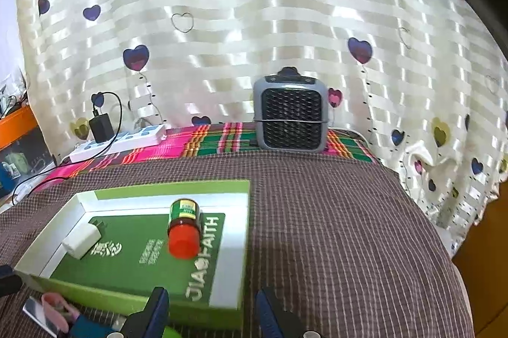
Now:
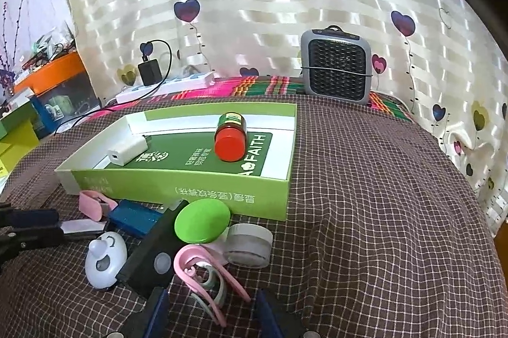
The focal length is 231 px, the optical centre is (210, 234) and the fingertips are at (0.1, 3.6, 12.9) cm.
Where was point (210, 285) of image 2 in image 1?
out of view
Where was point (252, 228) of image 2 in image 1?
out of view
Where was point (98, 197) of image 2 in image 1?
[60, 302]
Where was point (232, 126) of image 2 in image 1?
[185, 222]
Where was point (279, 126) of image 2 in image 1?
[232, 203]
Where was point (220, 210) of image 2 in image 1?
out of view
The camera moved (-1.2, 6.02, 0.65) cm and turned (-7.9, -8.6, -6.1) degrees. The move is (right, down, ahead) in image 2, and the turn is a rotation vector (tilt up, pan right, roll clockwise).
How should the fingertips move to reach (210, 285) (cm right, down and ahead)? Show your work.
Match in image 1: out of view, so can't triangulate
Depth ≈ 11.9 cm
Right of the camera = (x − centre x) × depth ÷ focal length = (210 − 210) × 11.9 ÷ 231 = 0.0 cm
Down from the camera = (y − centre y) × depth ÷ focal length = (285 − 234) × 11.9 ÷ 231 = 2.6 cm
From the fingertips = (right, down, depth) − fingertips = (0.0, 2.6, 11.9) − (0.1, 3.6, 12.9) = (-0.1, -1.0, -1.0) cm
If I closed now, would that point be between the fingertips? maybe
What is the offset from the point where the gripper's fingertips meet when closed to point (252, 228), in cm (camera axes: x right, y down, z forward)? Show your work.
Match in image 1: out of view, so can't triangulate
Depth ≈ 12.3 cm
Right of the camera = (x − centre x) × depth ÷ focal length = (252 − 210) × 12.3 ÷ 231 = 2.2 cm
Down from the camera = (y − centre y) × depth ÷ focal length = (228 − 234) × 12.3 ÷ 231 = -0.3 cm
From the fingertips = (right, down, depth) − fingertips = (2.2, -0.3, 12.3) − (0.1, 3.6, 12.9) = (2.1, -3.9, -0.6) cm
If I closed now, would that point be between the fingertips? no
